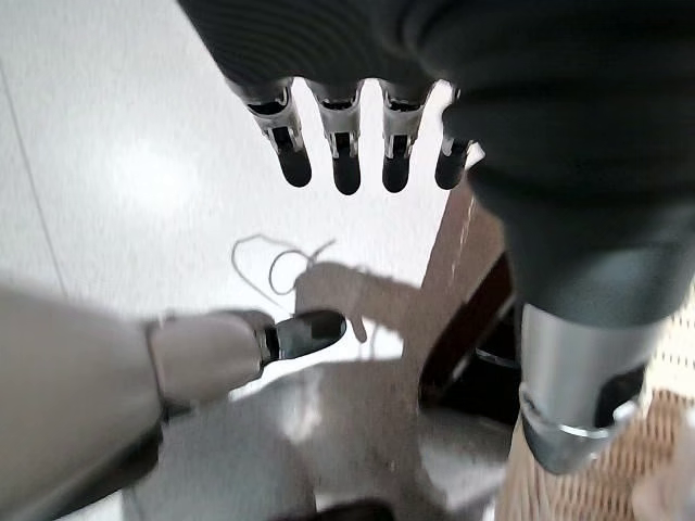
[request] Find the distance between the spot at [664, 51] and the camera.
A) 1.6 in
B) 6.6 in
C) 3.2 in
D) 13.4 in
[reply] A
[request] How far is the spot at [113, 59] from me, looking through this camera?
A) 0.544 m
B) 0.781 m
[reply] A
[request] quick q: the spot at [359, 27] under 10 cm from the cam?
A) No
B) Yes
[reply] B
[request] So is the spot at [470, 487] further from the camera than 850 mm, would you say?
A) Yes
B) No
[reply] B
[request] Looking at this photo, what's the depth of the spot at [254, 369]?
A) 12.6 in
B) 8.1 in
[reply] A
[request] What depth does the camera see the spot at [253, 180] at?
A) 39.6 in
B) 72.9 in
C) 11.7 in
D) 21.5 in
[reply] D
